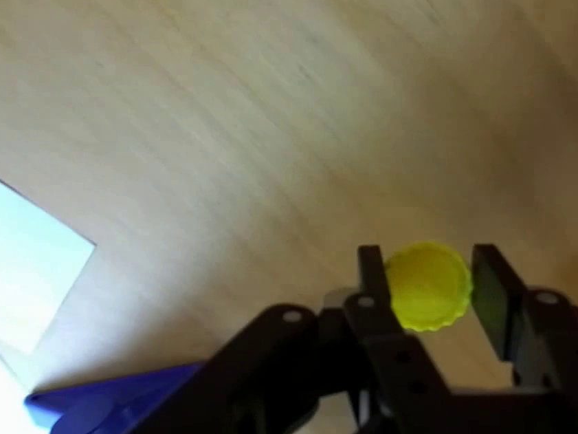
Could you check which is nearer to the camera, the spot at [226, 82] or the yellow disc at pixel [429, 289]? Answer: the yellow disc at pixel [429, 289]
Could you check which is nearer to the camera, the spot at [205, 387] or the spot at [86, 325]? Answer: the spot at [205, 387]
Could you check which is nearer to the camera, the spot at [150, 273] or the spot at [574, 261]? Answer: the spot at [574, 261]
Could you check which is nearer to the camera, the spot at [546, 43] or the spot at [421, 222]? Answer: the spot at [546, 43]
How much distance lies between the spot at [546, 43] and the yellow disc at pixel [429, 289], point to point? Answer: approximately 3.8 inches
